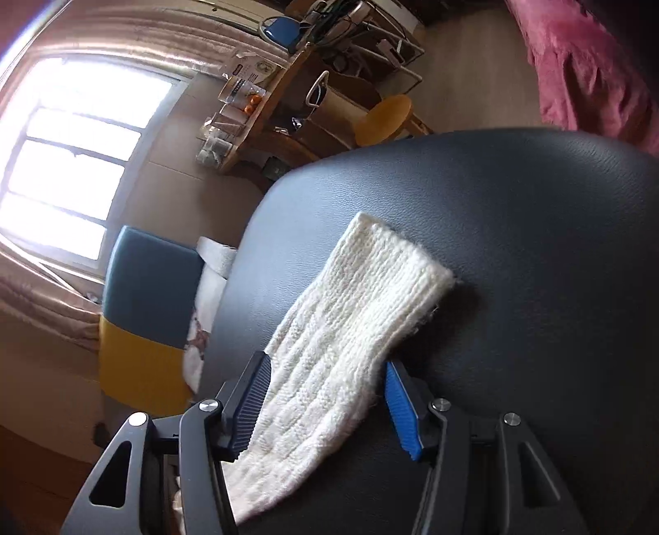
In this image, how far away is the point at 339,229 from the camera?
7.47 inches

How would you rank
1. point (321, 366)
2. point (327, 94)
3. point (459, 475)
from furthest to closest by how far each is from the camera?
point (327, 94) > point (321, 366) > point (459, 475)

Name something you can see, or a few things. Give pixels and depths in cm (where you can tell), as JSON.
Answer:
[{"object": "sleeve", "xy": [350, 312], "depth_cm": 15.0}, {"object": "window", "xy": [69, 152]}]

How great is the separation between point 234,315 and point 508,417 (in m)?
0.328

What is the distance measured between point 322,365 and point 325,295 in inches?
1.81

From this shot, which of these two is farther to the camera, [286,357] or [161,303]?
[161,303]

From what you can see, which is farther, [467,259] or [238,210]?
[238,210]

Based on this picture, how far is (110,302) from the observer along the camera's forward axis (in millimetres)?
751

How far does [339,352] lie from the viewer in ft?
0.482

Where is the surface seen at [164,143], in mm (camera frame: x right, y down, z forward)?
(-768, -697, 899)

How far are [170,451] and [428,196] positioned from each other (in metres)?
0.171

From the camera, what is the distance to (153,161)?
899mm

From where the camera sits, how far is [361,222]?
0.522 feet

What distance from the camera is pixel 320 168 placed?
0.814ft

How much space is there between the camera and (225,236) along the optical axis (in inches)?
44.20

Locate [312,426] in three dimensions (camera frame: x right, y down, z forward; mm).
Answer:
(-7, 87, 143)

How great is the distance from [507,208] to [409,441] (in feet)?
0.351

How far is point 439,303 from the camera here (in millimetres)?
111
